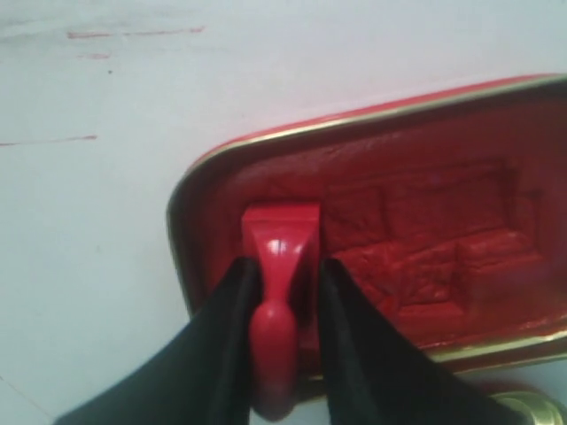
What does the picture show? Dark gripper fingers hold a red-coated tool over an open rectangular tin with a red interior, on a pale surface with red marks.
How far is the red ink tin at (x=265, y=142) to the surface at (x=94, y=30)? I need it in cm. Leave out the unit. 5.9
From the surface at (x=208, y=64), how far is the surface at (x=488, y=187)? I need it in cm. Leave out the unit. 8.9
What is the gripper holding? It appears to be holding a glossy red tool with a flared, flat end.
